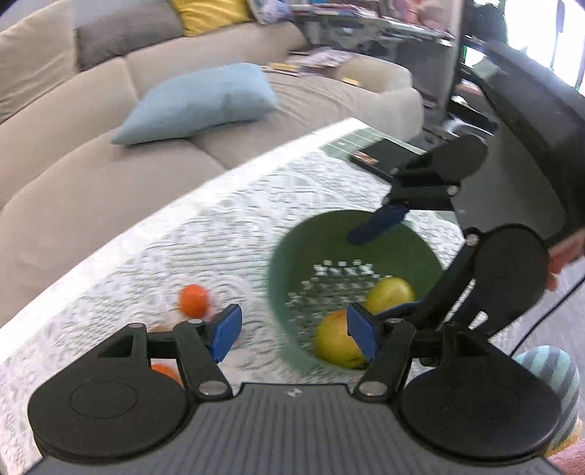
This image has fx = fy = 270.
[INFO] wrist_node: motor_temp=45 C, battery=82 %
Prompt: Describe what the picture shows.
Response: A black gripper reaches over a table with a patterned white cloth, where a green bowl holds yellowish fruit and some orange-red items lie nearby, with a beige sofa behind.

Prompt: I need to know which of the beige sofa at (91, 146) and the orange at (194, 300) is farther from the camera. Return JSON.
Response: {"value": "beige sofa"}

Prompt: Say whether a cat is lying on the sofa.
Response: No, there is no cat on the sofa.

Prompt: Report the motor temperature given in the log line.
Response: 45 C

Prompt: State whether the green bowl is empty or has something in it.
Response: The green bowl has some yellow-orange fruit in it.

